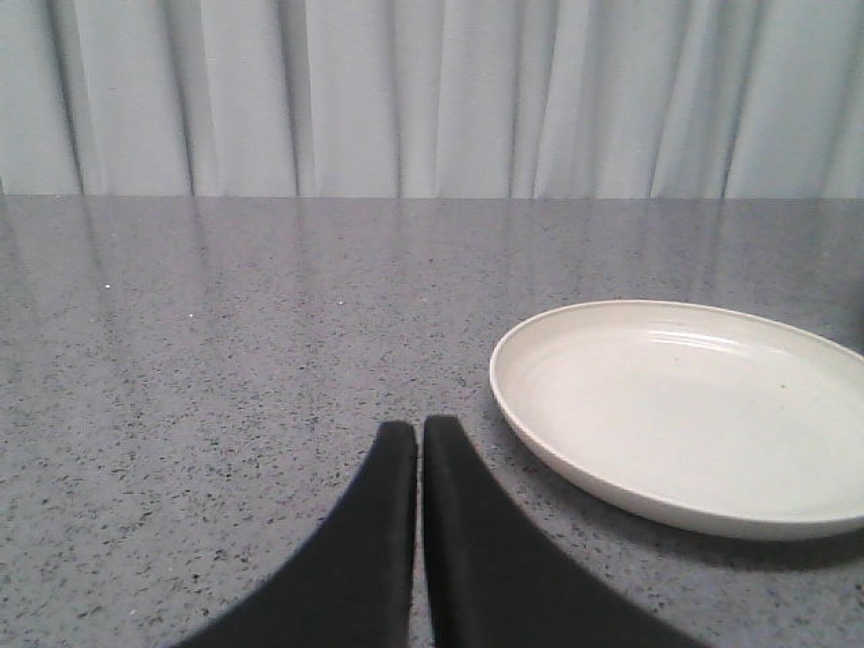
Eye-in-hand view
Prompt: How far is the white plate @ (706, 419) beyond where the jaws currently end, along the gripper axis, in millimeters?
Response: Approx. 181 mm.

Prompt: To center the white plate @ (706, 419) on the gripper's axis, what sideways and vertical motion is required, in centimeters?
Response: Right by 14.6 cm, down by 10.5 cm.

